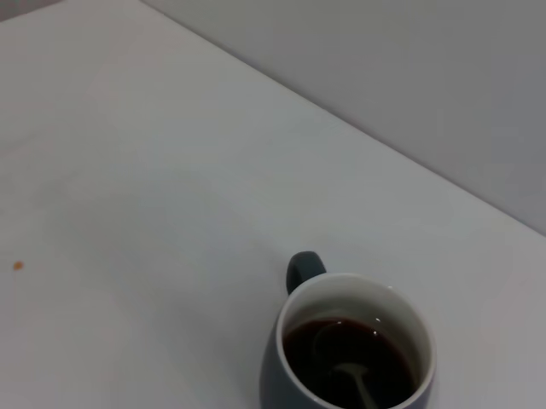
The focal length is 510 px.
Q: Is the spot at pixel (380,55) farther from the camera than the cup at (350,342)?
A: Yes
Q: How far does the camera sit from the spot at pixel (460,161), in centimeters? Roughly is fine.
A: Looks like 44 cm.
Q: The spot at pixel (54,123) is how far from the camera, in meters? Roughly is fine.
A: I'd estimate 0.49 m.
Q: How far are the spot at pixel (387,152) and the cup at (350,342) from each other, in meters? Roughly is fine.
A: My estimate is 0.25 m.
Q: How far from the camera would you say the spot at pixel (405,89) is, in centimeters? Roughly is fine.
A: Looks like 43 cm.
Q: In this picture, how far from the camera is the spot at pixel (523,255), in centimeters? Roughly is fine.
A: The depth is 41 cm.
